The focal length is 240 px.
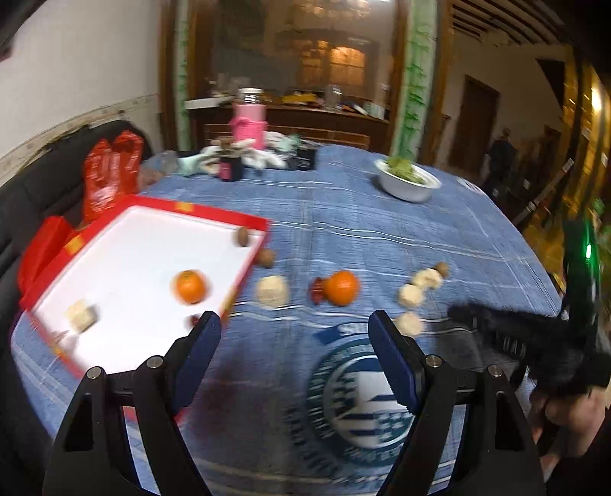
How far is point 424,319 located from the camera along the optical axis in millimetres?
216

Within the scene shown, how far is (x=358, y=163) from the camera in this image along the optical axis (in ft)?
1.90

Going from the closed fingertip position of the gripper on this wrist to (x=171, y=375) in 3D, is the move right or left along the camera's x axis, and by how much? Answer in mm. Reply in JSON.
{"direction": "left", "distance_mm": 41}

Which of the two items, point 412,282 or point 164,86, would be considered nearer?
point 412,282

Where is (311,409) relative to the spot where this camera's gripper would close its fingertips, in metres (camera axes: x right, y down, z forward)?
(0.013, 0.082, 0.014)

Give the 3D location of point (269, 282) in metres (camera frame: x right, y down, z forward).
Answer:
(-0.023, 0.030, 0.215)

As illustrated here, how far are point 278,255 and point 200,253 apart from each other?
95 mm

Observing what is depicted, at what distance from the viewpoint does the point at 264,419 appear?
0.14 m

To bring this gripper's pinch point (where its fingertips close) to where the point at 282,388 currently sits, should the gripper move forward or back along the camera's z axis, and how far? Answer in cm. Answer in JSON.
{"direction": "forward", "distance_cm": 2.6}

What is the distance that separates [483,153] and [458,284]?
4.81 meters

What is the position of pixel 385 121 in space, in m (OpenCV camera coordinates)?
(0.483, -0.682, 1.047)

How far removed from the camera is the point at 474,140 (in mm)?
3048

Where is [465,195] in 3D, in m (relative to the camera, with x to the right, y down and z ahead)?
(0.473, -0.151, 0.514)

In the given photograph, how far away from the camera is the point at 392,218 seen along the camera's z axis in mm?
373

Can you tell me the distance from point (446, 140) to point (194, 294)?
4.66 meters

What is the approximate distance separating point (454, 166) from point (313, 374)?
4767 millimetres

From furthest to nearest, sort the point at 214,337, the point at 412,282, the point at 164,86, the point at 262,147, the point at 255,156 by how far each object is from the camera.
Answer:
the point at 164,86 → the point at 262,147 → the point at 255,156 → the point at 412,282 → the point at 214,337

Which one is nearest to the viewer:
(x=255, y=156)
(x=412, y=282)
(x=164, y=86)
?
(x=412, y=282)

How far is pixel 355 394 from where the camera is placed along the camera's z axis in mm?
156

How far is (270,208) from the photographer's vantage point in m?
0.37

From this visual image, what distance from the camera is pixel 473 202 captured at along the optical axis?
0.48 m

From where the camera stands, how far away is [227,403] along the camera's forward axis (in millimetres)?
143

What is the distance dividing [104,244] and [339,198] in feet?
1.29

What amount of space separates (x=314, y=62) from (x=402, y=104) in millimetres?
572

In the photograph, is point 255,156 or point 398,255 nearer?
point 398,255

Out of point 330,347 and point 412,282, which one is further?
point 412,282

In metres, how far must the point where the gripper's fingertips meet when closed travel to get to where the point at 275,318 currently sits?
0.09
